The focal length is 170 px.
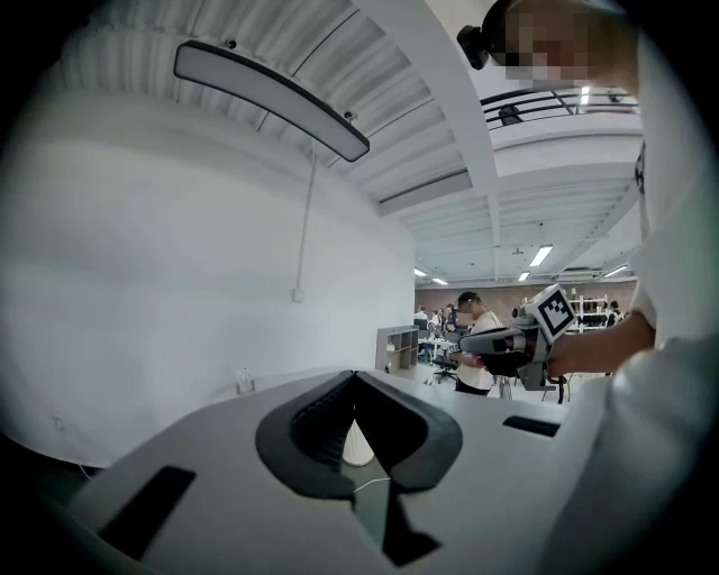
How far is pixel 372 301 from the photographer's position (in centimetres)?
183.1

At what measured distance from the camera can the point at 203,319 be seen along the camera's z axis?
75.0 cm

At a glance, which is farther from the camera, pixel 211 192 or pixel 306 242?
pixel 306 242

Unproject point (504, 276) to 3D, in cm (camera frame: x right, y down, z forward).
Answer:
(467.6, -37.6, 441.9)

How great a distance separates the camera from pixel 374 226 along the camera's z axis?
191.8 cm

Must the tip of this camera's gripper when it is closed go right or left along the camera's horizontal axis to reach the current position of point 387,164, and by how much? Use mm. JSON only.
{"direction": "right", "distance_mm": 266}

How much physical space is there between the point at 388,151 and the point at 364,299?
55.65 inches

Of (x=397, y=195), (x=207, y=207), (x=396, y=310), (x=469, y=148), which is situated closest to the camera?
(x=207, y=207)

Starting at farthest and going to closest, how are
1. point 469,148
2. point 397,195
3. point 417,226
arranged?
point 417,226, point 397,195, point 469,148

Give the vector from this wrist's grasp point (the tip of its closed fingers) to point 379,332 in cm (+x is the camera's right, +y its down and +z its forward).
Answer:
(22.8, 45.0, 176.3)

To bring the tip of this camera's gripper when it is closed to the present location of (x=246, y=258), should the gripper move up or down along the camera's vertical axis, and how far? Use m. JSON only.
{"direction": "up", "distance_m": 0.240}

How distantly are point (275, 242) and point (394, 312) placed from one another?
1627 mm

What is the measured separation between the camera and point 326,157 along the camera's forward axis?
1.32m

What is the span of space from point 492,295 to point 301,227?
6180 millimetres

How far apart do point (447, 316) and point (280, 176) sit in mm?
5194

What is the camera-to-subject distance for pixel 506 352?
202 millimetres

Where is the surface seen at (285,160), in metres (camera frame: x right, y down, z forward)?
(-0.582, -1.039, 1.115)

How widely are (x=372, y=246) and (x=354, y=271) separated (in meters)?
0.43

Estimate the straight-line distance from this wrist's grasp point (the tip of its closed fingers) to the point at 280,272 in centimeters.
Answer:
115.5

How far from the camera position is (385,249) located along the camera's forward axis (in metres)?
2.07

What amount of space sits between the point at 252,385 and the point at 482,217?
310.4cm

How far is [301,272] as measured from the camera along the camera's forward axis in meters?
1.24

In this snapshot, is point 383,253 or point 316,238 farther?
point 383,253

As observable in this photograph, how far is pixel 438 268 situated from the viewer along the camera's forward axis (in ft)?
15.11

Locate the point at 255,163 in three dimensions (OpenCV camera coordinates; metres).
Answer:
(-0.734, -0.899, 0.941)

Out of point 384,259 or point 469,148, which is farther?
point 384,259

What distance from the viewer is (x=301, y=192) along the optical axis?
4.038ft
